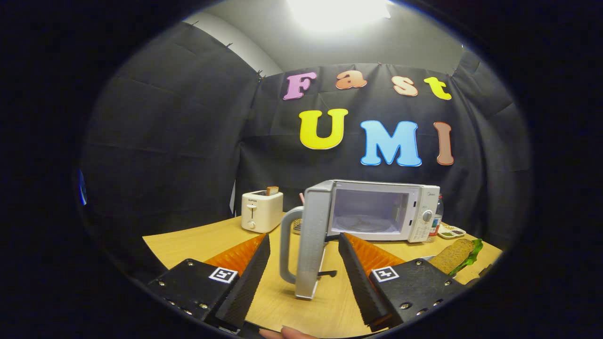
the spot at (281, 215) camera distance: 695 millimeters
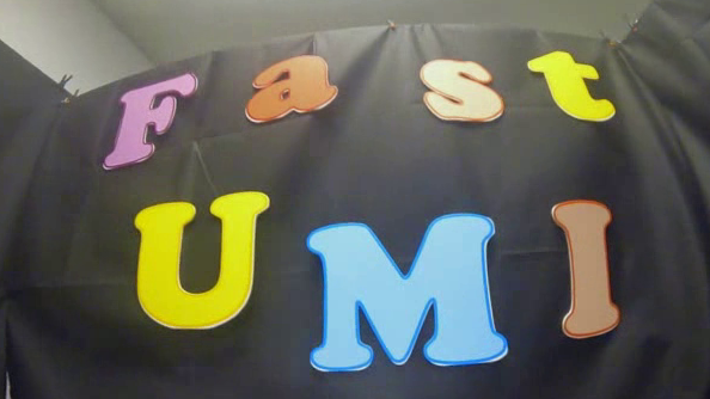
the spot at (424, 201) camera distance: 738 millimeters
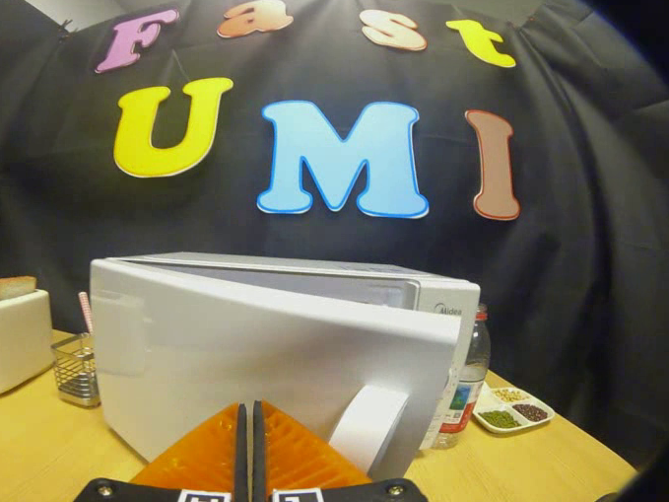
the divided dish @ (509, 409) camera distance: 402 millimeters
